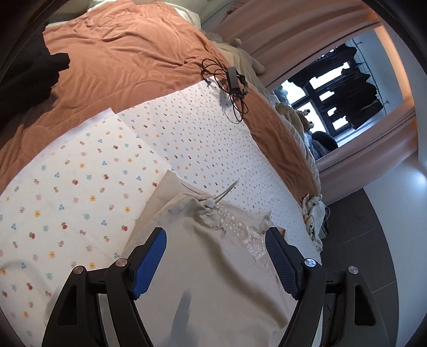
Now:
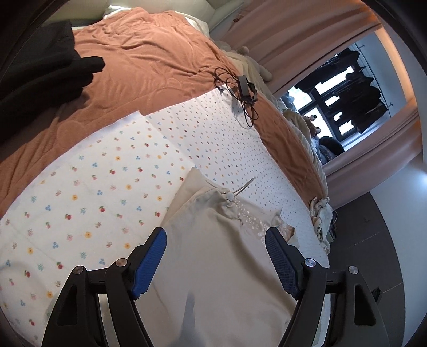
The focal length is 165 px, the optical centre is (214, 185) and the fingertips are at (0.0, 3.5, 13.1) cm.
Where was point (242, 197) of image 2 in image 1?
[226, 201]
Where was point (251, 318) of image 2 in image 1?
[234, 333]
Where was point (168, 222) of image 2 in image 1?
[135, 238]
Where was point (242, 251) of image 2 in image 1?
[223, 264]
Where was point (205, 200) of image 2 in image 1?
[179, 210]
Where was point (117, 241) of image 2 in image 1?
[81, 260]
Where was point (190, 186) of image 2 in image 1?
[163, 194]
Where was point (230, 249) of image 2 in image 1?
[210, 264]
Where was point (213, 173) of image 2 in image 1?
[193, 175]
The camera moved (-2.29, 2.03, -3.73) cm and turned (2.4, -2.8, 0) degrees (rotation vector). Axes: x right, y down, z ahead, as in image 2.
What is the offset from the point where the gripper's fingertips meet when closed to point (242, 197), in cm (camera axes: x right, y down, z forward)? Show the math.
Same point in image 1: (226, 201)
Lens distortion: small
With the camera's turn undone = (226, 201) rotated by (-2.4, 2.8, 0) degrees = (234, 208)
Parallax in y = 208 − 197 = 11 px
Pixels from centre = 208 − 185 = 23 px
Depth = (focal length × move down − pixels from centre × move ahead) ÷ parallax = (165 × 2.03 − 23 × (-3.73)) ÷ 11 = (334.95 − (-85.79)) ÷ 11 = 420.74 ÷ 11 = 38.2 cm
Right of the camera ≈ 6.5 cm
Down from the camera ≈ 3.0 cm
Offset = (right, down, depth) − fingertips = (6.5, 3.0, 38.2) − (0.0, 3.5, 13.1) = (6.5, -0.5, 25.1) cm
Between the fingers? no
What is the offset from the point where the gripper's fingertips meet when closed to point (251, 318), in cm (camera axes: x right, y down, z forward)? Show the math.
Same point in image 1: (234, 333)
Lens distortion: too large to triangulate
Depth ≈ 21.7 cm
Right of the camera ≈ 6.6 cm
Down from the camera ≈ 23.8 cm
Offset = (right, down, depth) − fingertips = (6.6, 23.8, 21.7) − (0.0, 3.5, 13.1) = (6.6, 20.3, 8.6) cm
Between the fingers? no
